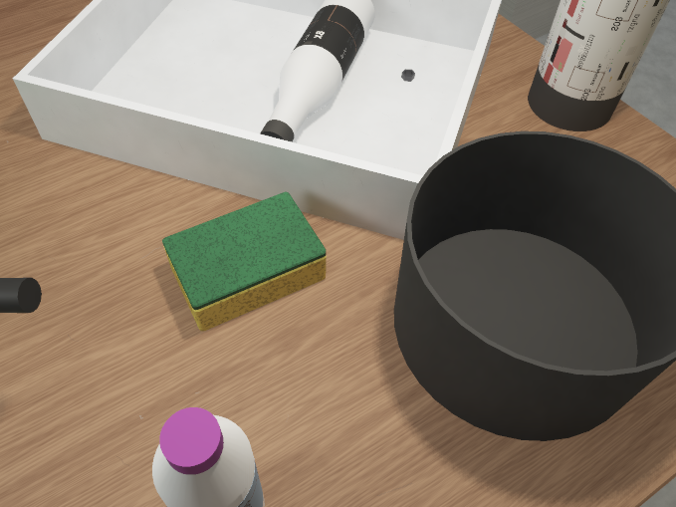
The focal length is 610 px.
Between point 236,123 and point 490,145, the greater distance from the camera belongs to point 236,123.
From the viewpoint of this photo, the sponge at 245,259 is 0.48 meters away.
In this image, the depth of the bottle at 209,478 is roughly 0.31 meters.
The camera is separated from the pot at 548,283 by 0.52 meters.
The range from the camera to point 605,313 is 0.50 meters.
